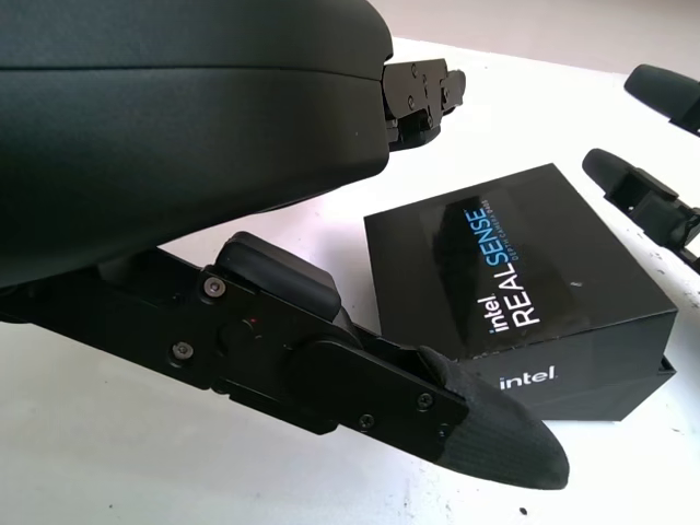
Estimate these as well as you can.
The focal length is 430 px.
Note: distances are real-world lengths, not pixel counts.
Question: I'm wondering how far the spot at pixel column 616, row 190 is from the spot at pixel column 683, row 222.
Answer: approx. 4.8 cm

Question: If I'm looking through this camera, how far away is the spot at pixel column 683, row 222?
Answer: approx. 25.6 cm

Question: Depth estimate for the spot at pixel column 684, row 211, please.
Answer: approx. 25.5 cm

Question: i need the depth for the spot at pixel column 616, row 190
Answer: approx. 29.2 cm

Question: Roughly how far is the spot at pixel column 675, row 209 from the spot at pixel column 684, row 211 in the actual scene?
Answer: approx. 0.4 cm

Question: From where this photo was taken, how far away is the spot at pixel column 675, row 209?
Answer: approx. 25.8 cm

